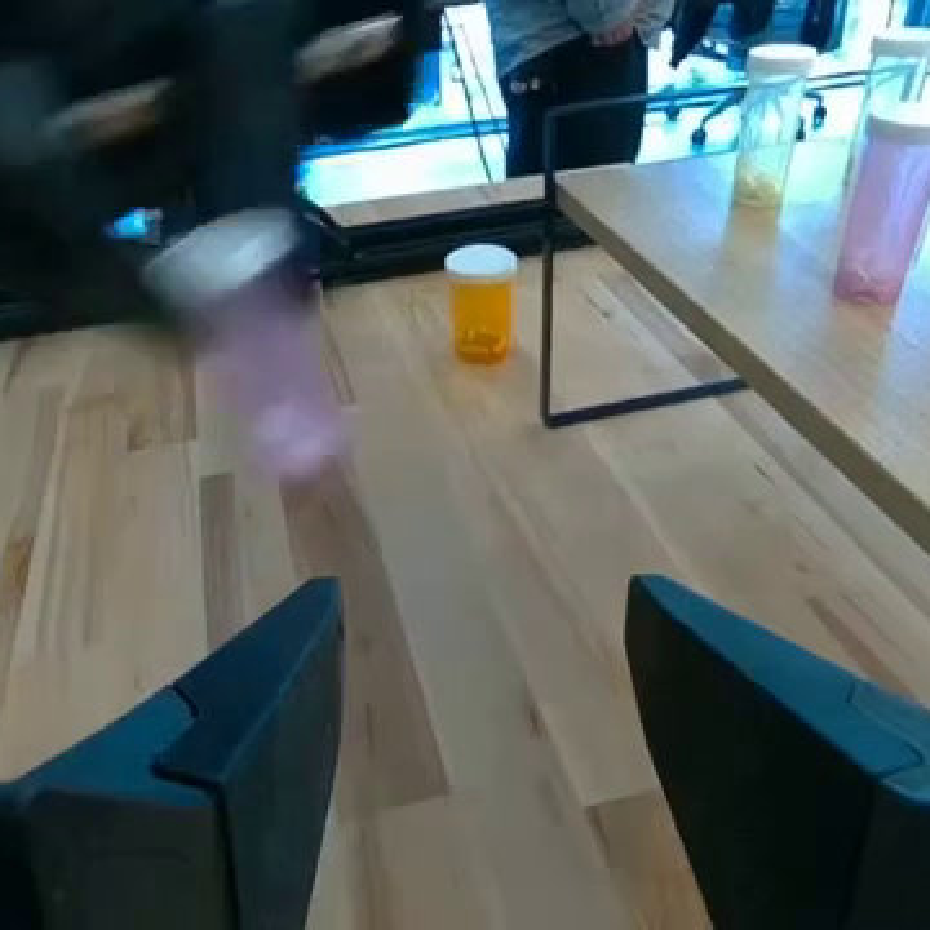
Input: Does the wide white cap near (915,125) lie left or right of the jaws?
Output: right
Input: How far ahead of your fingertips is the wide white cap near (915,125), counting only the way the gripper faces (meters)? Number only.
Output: 0.180
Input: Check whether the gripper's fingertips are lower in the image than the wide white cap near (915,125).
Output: yes
